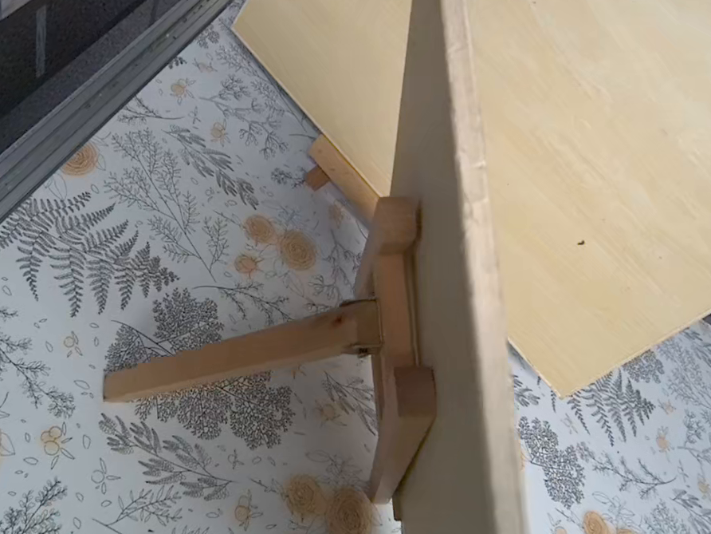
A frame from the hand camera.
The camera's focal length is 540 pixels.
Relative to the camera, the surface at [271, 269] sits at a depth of 0.484 m.
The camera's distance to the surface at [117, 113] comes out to 0.475 m.
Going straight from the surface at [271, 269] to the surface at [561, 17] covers 0.290 m.
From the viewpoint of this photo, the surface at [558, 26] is 0.434 m away.
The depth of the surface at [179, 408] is 0.394 m.
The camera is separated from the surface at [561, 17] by 0.432 m.
